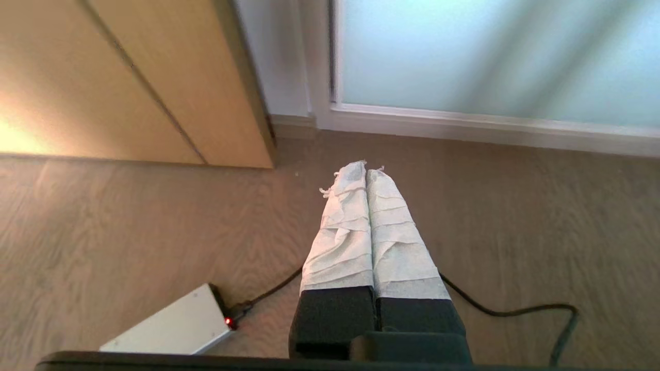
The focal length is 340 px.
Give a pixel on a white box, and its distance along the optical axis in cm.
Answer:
(170,324), 59.9 cm

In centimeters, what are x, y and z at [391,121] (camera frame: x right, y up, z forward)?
(13.8, 15.9, 78.7)

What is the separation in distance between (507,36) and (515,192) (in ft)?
1.182

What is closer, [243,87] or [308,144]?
[243,87]

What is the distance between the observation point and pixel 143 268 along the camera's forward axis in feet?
2.269

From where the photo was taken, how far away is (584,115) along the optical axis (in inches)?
28.11

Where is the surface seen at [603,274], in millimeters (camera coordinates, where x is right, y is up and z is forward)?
(562, -179, 689)

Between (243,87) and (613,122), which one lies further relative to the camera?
(613,122)

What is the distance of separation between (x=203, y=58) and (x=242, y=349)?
0.513m

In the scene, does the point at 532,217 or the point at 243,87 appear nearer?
the point at 243,87

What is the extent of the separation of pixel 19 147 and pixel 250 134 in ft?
1.853

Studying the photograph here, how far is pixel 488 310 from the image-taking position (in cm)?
66.0

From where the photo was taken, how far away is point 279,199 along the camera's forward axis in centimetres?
75.4

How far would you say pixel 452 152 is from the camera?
80.6 centimetres

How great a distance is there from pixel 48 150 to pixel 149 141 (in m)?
0.284

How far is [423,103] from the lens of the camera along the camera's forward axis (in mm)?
731

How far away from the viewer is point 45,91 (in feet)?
1.801

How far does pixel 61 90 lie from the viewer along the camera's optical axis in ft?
1.791
